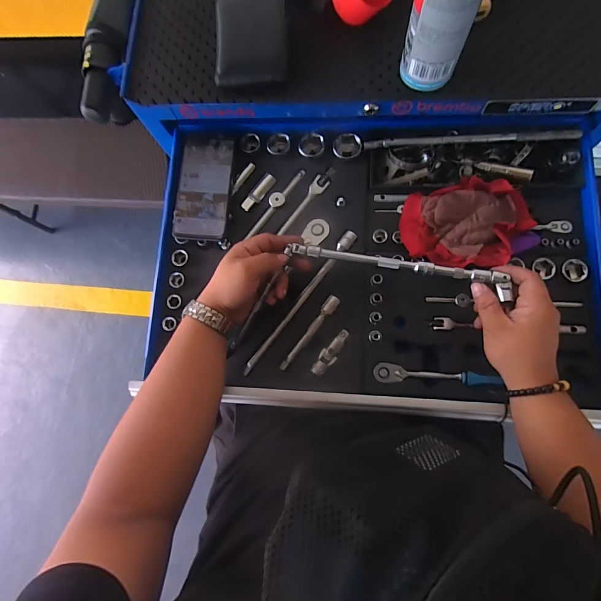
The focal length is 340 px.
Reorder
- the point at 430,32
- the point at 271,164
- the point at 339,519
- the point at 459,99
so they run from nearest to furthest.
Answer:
the point at 339,519 → the point at 430,32 → the point at 459,99 → the point at 271,164

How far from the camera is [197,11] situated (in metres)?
0.482

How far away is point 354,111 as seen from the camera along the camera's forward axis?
49.7cm

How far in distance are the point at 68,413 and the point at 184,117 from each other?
1.370m

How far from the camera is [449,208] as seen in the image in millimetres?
458

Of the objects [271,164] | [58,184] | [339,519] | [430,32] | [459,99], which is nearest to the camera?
[339,519]

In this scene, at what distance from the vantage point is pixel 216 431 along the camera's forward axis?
50.0 centimetres

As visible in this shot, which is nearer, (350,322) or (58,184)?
(350,322)

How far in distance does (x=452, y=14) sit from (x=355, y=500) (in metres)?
0.429

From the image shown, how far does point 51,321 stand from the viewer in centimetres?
145.3

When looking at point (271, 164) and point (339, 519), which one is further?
point (271, 164)

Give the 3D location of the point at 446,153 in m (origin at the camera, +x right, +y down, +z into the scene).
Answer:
(0.211, -0.213, 0.495)

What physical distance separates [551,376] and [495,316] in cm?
8.0

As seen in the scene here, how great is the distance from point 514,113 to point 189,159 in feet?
1.451

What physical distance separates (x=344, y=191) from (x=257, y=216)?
0.432ft

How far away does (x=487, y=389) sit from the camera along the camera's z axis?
40.9 cm

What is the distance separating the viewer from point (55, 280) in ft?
4.893

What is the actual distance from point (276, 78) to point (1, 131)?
46.83 inches

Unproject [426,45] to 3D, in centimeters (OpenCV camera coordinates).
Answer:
(13.5, -27.3, 36.6)

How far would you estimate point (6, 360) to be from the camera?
4.784ft

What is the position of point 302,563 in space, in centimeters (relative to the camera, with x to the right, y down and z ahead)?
(0.1, 13.0, 16.9)

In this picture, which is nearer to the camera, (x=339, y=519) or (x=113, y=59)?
(x=339, y=519)

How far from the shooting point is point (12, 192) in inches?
44.78
